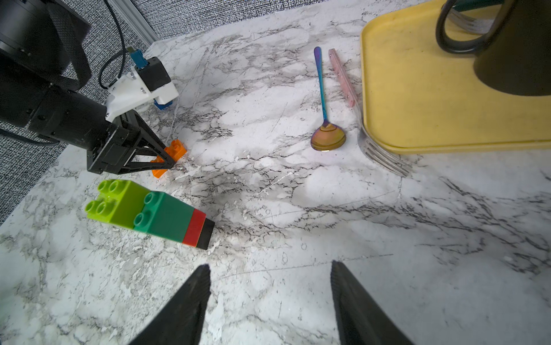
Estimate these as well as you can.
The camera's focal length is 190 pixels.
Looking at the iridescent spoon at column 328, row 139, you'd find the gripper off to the left in this shot.
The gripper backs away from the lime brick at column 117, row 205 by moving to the right.
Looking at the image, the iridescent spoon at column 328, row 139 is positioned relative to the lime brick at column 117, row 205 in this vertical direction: up.
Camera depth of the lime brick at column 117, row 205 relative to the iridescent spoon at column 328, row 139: closer.
